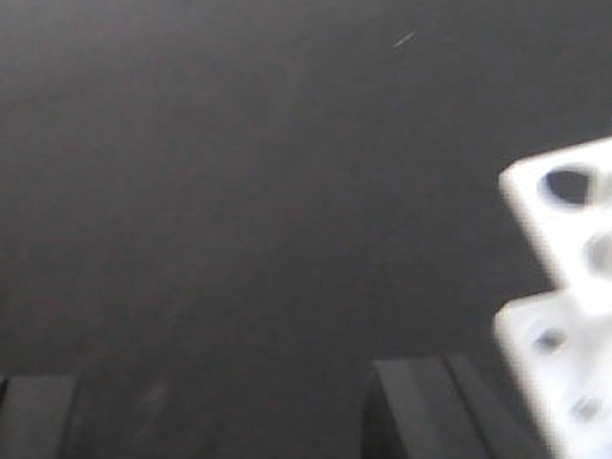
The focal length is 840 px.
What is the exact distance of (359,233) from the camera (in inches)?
17.47

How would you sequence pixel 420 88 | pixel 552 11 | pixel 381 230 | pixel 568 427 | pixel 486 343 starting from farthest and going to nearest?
pixel 552 11 > pixel 420 88 > pixel 381 230 > pixel 486 343 > pixel 568 427

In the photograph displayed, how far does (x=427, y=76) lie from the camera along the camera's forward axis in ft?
1.732

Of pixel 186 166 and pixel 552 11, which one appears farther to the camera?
pixel 552 11

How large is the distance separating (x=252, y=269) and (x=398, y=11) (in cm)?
24.1

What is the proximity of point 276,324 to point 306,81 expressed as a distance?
0.195 metres

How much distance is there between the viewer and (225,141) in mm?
511

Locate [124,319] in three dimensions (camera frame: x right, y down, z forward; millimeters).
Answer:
(-92, 46, 422)

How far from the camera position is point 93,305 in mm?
431

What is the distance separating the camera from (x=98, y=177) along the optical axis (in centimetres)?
50.1

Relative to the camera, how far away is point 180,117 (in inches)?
20.97

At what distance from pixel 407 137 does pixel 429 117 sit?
2.1 centimetres

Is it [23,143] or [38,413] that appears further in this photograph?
[23,143]

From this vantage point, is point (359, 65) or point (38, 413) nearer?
point (38, 413)

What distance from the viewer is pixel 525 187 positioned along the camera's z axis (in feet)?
1.052

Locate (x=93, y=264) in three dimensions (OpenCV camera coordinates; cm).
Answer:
(-11.6, 2.0, 45.2)

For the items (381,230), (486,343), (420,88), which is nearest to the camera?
(486,343)

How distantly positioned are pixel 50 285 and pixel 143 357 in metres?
0.078

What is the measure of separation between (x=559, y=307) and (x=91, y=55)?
1.219ft

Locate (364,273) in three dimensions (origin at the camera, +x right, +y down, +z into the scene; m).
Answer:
(0.029, 0.022, 0.425)

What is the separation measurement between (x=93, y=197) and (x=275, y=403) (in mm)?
185

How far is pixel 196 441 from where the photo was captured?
0.369 metres

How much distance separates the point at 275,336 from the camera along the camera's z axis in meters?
0.404
